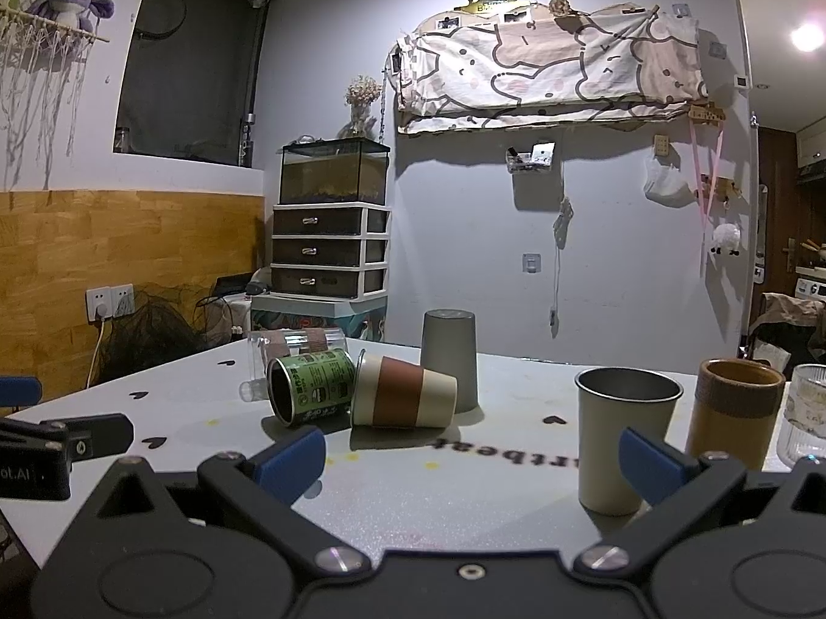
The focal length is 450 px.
Query: If a robot misplaced the white paper cup at (603, 415) onto the beige metal cup at (396, 393)'s location, which direction in the image fixes it, left or right? Format: JSON
Result: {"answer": "right"}
Query: Looking at this photo, which side of the beige metal cup at (396, 393) holds the white paper cup at (603, 415), right or left? Format: JSON
Result: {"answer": "right"}
Query: If someone denied that the beige metal cup at (396, 393) is farther from the camera than the white paper cup at (603, 415), would they be wrong or right? Format: JSON
Result: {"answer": "wrong"}
